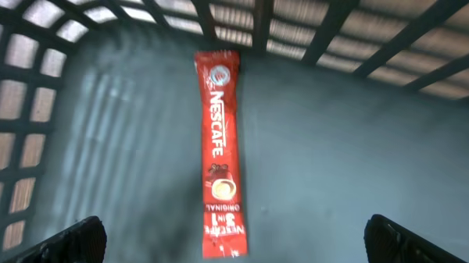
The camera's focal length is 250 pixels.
Q1. The red packet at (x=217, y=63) sits on which side of the fingers, left or right? Tell me briefly.
A1. From what I can see, left.

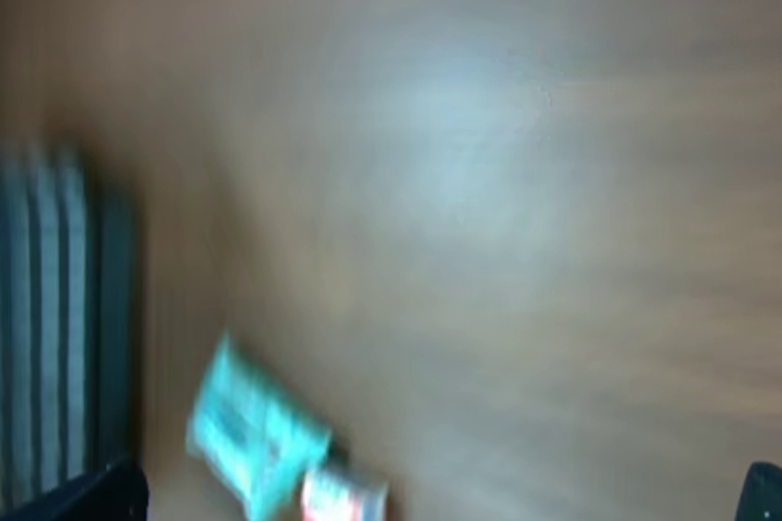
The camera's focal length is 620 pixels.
Q2. The green packet sits on which side of the fingers, left or right? Tell me briefly.
A2. From what I can see, left.

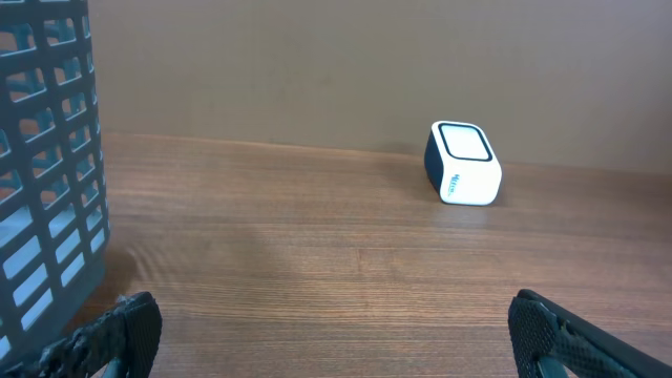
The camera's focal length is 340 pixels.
Q3. The basket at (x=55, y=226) sits on which side of the fingers, left or right? Tell me briefly.
A3. From what I can see, left.

